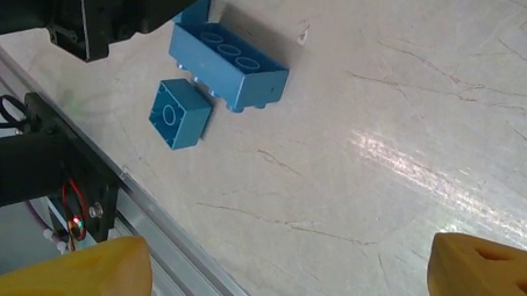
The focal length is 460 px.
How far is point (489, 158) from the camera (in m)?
0.174
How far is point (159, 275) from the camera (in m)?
0.353
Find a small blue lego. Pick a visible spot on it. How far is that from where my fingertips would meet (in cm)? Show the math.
Where the fingertips would meet: at (288, 260), depth ~ 9.3 cm
Small blue lego: at (182, 110), depth ~ 28.1 cm
Forward = object depth - fingertip depth = 28.1 - 9.3 = 18.8 cm
Right of the fingertips ~ -6.2 cm
Down from the fingertips ~ -2.1 cm
Distance = sqrt(forward**2 + right**2 + down**2) = sqrt(18.8**2 + (-6.2)**2 + (-2.1)**2) = 19.9 cm
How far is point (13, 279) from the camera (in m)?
0.072
